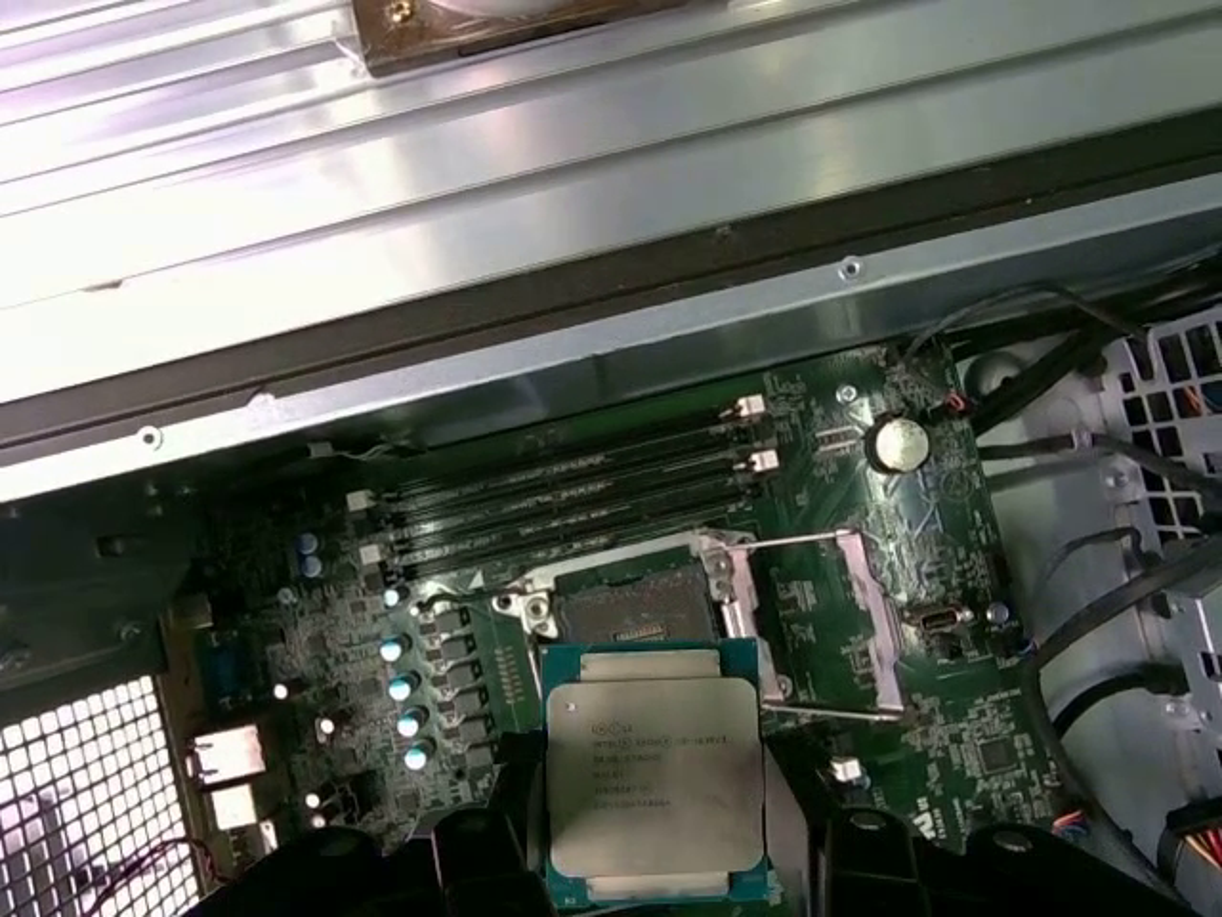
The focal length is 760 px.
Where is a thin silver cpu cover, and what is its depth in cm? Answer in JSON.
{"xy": [655, 765], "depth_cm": 14.7}
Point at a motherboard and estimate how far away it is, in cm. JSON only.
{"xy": [799, 507], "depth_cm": 28.9}
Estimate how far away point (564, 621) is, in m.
0.29
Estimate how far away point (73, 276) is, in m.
0.32
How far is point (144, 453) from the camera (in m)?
0.14
